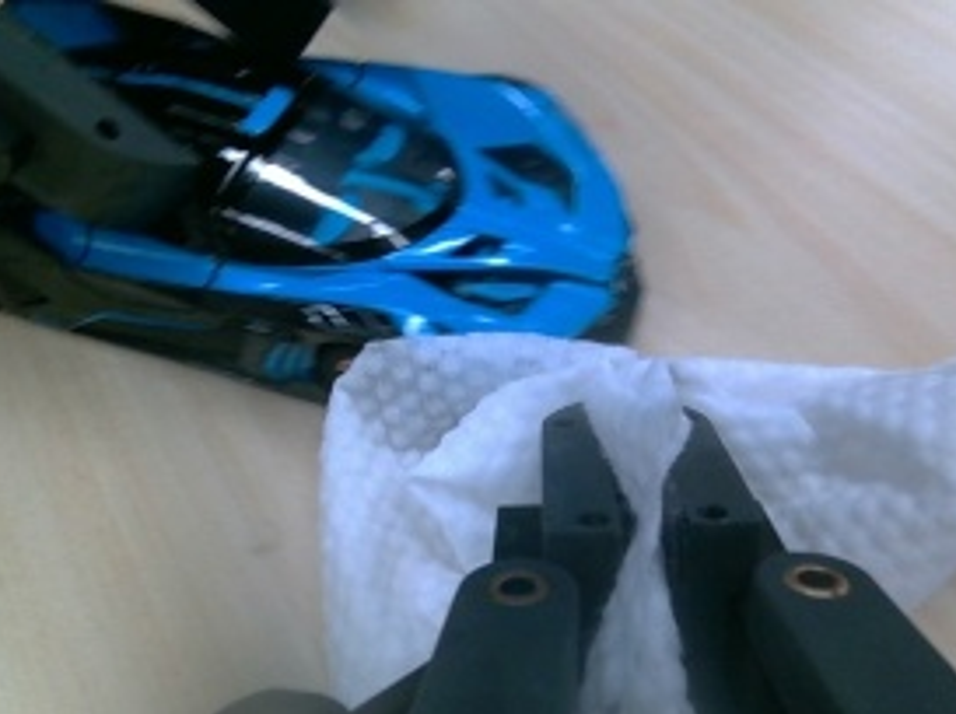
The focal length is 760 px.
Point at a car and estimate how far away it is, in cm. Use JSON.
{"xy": [397, 208], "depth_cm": 12.7}
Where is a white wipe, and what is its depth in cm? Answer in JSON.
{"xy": [884, 456], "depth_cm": 9.2}
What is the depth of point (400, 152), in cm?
13.3
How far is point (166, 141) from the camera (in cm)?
10.7
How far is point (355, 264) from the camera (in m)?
0.121
